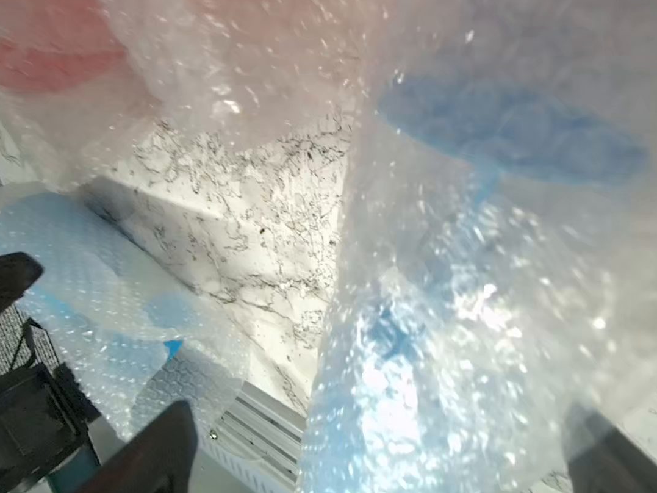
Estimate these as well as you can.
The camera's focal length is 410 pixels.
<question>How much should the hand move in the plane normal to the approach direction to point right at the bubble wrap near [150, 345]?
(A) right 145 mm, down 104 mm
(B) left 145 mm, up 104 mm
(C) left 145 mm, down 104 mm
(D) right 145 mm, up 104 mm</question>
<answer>(C) left 145 mm, down 104 mm</answer>
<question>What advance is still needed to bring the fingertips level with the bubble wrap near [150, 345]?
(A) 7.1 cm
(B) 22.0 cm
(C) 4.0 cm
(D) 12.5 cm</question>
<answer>(D) 12.5 cm</answer>
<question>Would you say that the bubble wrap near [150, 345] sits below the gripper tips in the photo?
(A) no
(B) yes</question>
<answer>(A) no</answer>
